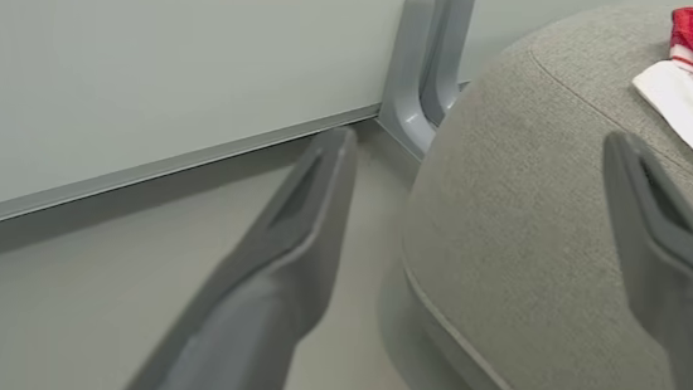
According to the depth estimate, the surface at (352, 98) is twenty-nine inches from the camera.
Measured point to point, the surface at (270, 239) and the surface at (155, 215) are twenty-four inches apart.
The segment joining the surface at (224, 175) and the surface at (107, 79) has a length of nine inches.
